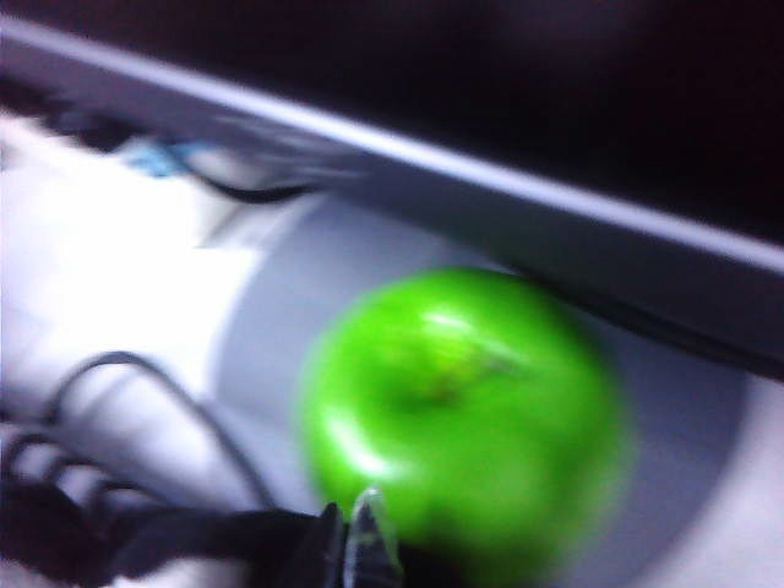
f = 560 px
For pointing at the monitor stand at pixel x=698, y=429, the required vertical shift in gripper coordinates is down.
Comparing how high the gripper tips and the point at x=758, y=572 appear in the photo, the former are higher.
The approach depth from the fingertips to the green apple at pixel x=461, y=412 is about 24 millimeters.
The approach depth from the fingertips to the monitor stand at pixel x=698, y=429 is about 71 millimeters.
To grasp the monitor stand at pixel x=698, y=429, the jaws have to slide right.
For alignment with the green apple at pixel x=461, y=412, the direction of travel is right.
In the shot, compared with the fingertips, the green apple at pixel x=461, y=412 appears higher.
